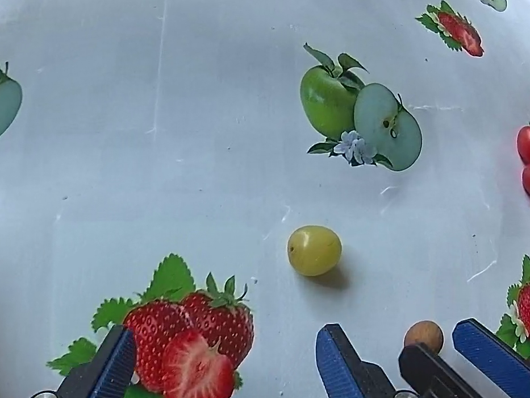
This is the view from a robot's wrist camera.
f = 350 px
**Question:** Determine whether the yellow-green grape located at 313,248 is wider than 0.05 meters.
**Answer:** Nope.

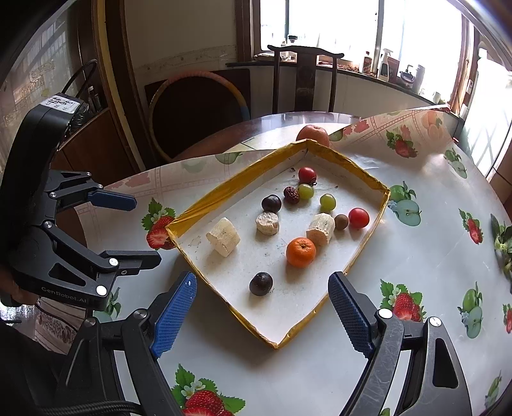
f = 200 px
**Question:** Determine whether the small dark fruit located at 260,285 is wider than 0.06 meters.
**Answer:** Nope.

